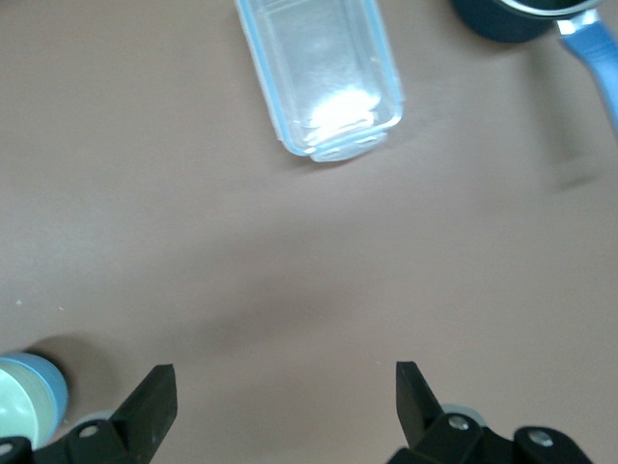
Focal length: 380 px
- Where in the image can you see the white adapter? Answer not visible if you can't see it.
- not visible
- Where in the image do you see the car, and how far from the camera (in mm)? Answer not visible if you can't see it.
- not visible
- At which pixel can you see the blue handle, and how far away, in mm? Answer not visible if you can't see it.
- (597, 53), 365 millimeters
